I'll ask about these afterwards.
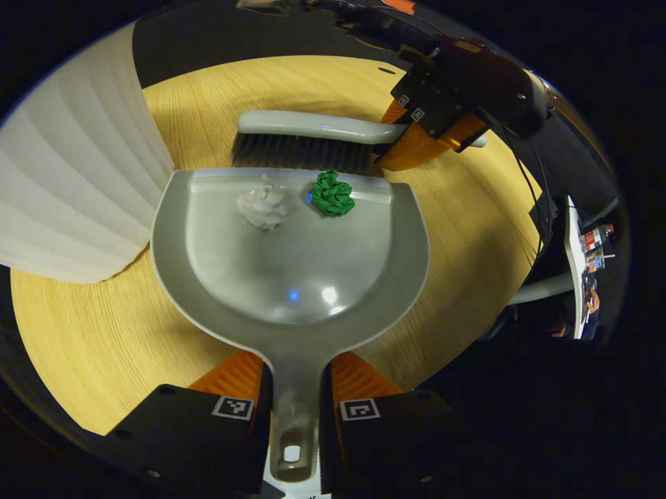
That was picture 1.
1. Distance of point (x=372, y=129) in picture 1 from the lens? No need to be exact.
14 centimetres
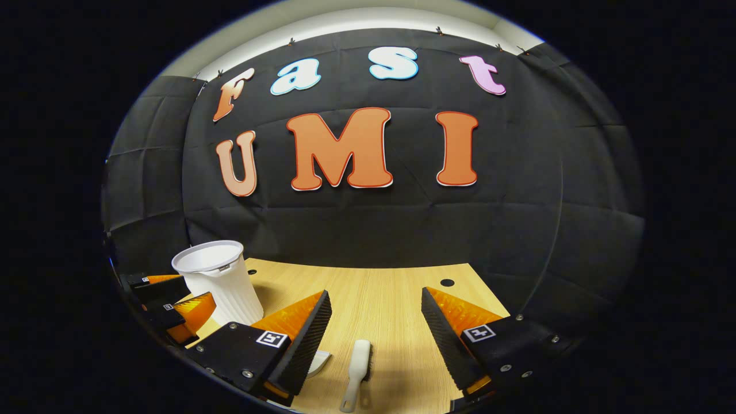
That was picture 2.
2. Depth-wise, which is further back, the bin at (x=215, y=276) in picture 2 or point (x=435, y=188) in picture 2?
point (x=435, y=188) in picture 2
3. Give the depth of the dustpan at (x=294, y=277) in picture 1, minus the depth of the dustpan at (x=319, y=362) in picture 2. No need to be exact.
-13 centimetres
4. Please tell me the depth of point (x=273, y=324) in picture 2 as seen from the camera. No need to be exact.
9 centimetres
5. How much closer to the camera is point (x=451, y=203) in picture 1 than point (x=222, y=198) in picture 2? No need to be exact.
45 centimetres
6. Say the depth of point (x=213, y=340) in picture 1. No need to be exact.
14 centimetres
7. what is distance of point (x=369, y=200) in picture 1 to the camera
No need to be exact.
18 centimetres
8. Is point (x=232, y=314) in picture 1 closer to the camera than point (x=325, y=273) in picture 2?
yes
